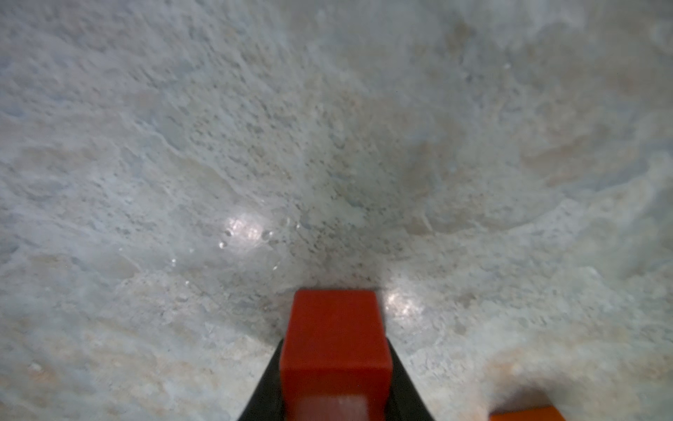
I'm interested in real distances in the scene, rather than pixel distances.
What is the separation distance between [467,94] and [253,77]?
0.191 ft

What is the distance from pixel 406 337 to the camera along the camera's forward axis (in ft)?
0.305

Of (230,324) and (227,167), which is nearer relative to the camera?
(227,167)

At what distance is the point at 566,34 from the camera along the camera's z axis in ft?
0.194

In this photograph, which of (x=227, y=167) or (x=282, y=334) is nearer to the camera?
(x=227, y=167)

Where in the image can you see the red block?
(335,335)

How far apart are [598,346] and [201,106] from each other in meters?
0.163

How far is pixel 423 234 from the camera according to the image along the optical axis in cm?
7.8

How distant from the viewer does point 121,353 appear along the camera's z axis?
0.100 metres

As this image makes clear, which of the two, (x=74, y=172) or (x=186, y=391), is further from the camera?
(x=186, y=391)

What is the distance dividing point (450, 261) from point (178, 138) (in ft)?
0.309

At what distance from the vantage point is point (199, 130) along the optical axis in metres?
0.069

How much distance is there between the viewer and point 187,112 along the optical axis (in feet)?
0.221

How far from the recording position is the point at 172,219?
3.09 inches

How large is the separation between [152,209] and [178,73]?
0.133ft

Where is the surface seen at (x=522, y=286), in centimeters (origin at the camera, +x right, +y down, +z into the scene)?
(6.8, 2.4, 8.4)

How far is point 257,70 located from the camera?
0.208 feet

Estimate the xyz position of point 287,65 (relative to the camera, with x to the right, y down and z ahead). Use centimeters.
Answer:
(-1.2, -3.7, 6.3)
